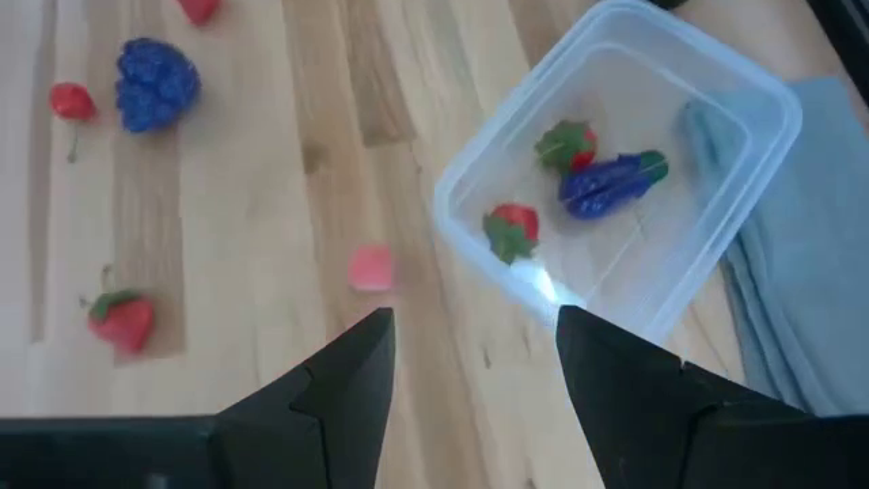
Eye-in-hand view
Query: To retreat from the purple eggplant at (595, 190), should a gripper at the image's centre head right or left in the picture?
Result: left
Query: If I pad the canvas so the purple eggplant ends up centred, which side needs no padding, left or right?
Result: left
